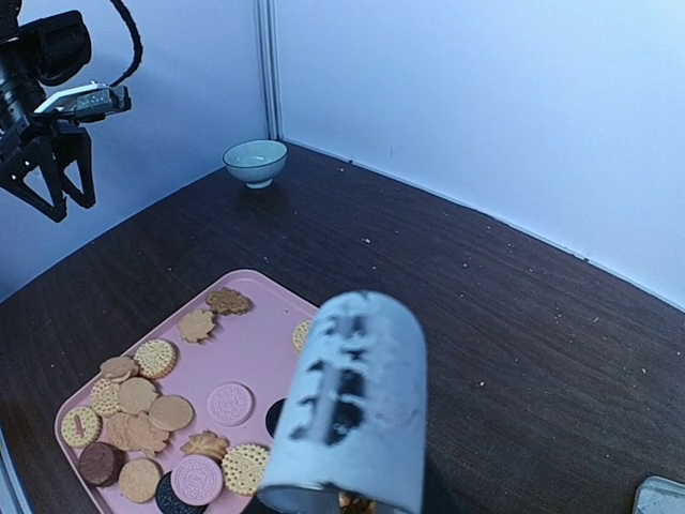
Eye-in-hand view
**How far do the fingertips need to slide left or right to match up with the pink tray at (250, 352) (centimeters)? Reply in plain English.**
I need to move sideways to line up with the pink tray at (250, 352), and the move is 10.3 centimeters to the left.

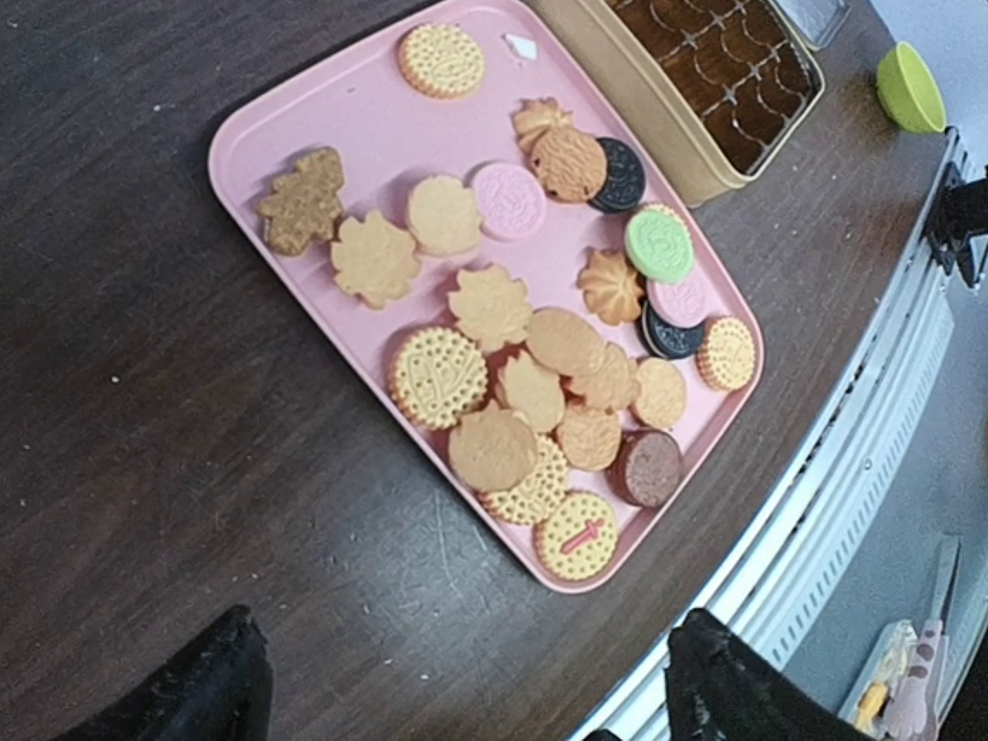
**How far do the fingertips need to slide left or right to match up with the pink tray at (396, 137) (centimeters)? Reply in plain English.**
I need to move sideways to line up with the pink tray at (396, 137), and the move is 3.8 centimeters to the left.

